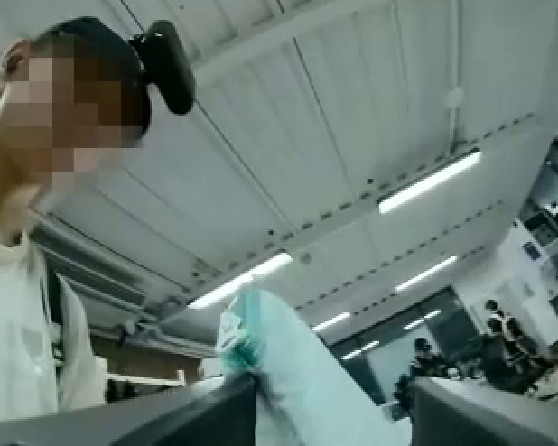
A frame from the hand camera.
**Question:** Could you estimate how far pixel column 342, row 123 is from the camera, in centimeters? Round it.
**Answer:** around 210 centimeters

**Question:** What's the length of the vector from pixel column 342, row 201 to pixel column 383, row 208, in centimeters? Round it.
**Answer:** around 50 centimeters

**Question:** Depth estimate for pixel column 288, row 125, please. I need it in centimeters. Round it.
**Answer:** around 202 centimeters

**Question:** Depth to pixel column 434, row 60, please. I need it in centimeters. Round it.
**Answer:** around 178 centimeters

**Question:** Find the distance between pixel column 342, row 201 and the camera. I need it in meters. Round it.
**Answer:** around 2.82 meters

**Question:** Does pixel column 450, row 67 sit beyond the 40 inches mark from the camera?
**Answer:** yes

